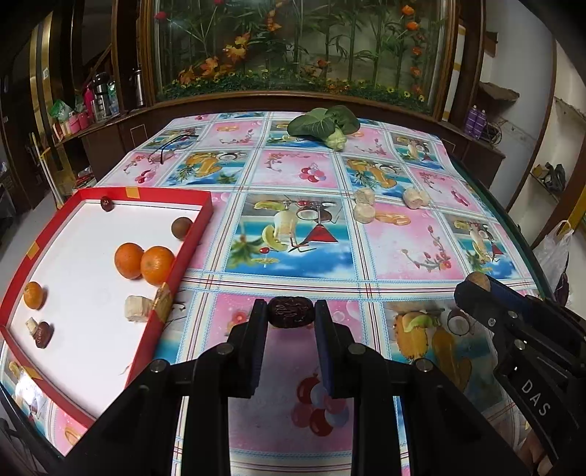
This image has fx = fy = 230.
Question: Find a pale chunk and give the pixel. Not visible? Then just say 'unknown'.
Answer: column 137, row 308

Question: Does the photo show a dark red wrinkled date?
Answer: yes

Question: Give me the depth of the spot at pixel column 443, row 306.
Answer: 18.2 centimetres

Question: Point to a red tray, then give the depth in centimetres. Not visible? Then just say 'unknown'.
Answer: column 176, row 269, 17.4 centimetres

